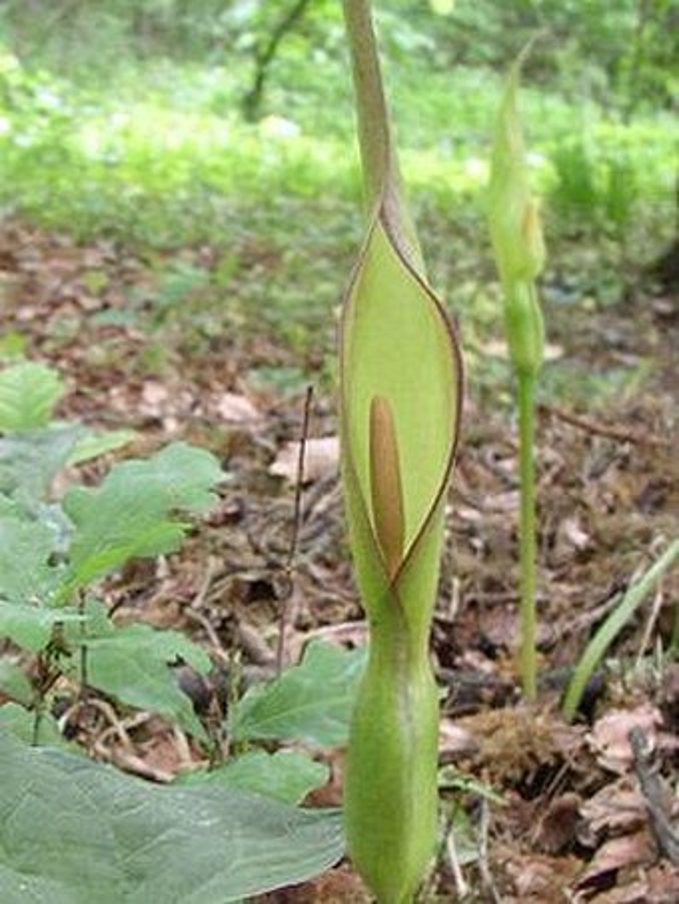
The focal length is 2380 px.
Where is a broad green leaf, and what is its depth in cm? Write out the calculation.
Pixel: (138, 509)
Edges: (70, 557), (214, 457)
Apparent size = √((214 − 70)² + (557 − 457)²) = 175 px
True size ≈ 6.2 cm
Distance from the camera = focal length × true size ÷ apparent size = 2380 × 6.2 ÷ 175 = 84.3 cm
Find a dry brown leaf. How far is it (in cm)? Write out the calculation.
Pixel: (620, 855)
Edges: (578, 883), (652, 839)
Apparent size = √((652 − 578)² + (883 − 839)²) = 86 px
True size ≈ 3.8 cm
Distance from the camera = focal length × true size ÷ apparent size = 2380 × 3.8 ÷ 86 = 105.2 cm
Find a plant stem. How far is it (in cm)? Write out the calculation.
Pixel: (526, 535)
Edges: (526, 376), (530, 699)
Apparent size = √((530 − 526)² + (699 − 376)²) = 323 px
True size ≈ 16.1 cm
Distance from the camera = focal length × true size ÷ apparent size = 2380 × 16.1 ÷ 323 = 118.6 cm
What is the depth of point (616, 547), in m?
1.452
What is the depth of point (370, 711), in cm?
77.0
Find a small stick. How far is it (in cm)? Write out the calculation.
Pixel: (294, 531)
Edges: (278, 673), (310, 386)
Apparent size = √((310 − 278)² + (673 − 386)²) = 289 px
True size ≈ 12.0 cm
Distance from the camera = focal length × true size ÷ apparent size = 2380 × 12.0 ÷ 289 = 98.8 cm
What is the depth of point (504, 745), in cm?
113.4
